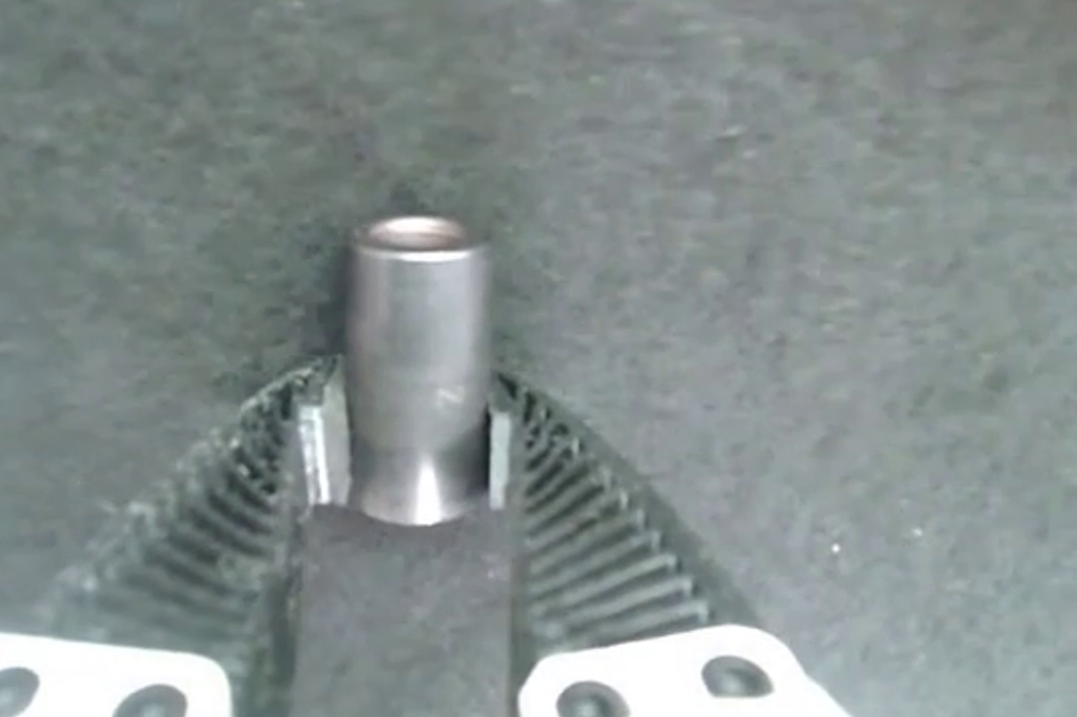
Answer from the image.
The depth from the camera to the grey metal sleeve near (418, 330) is 12 cm.
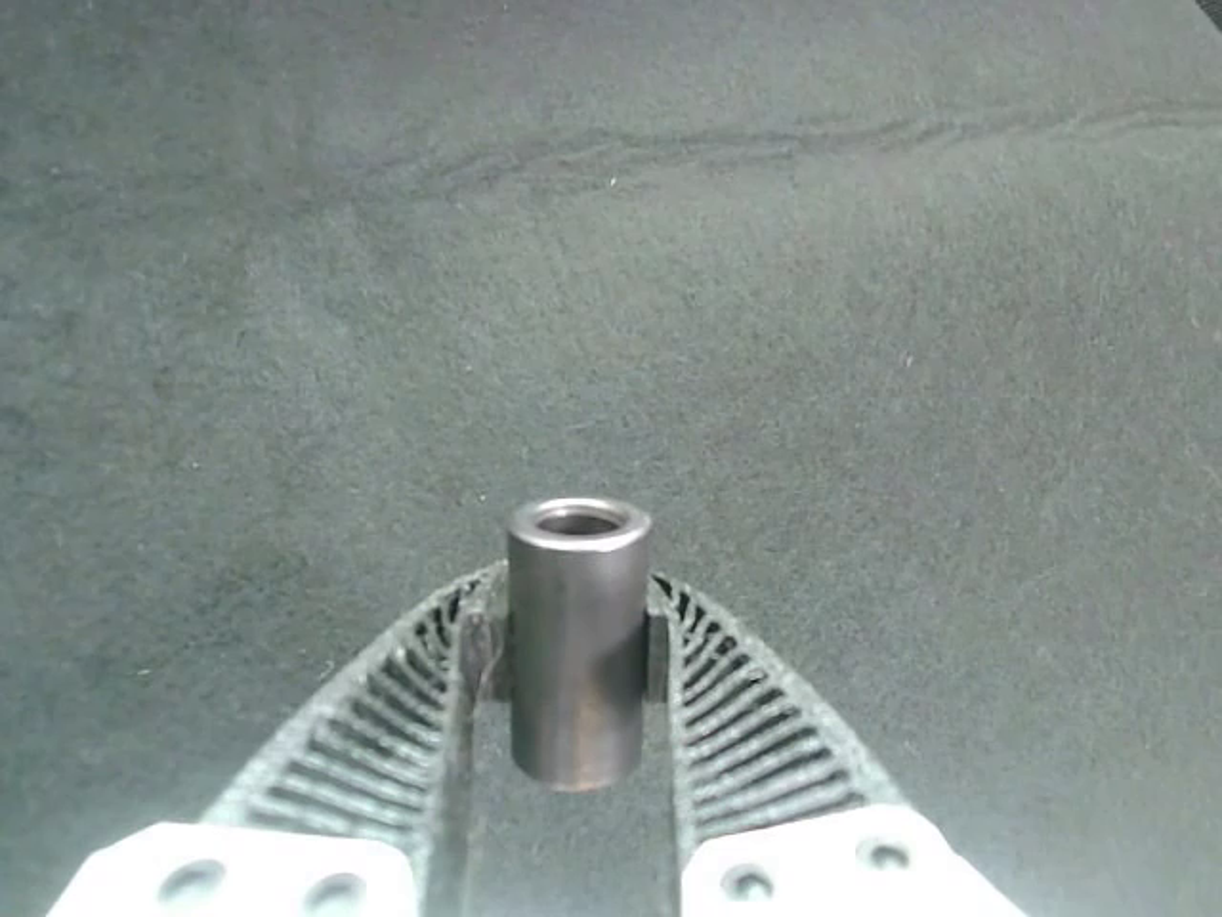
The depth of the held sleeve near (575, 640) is 12 cm.
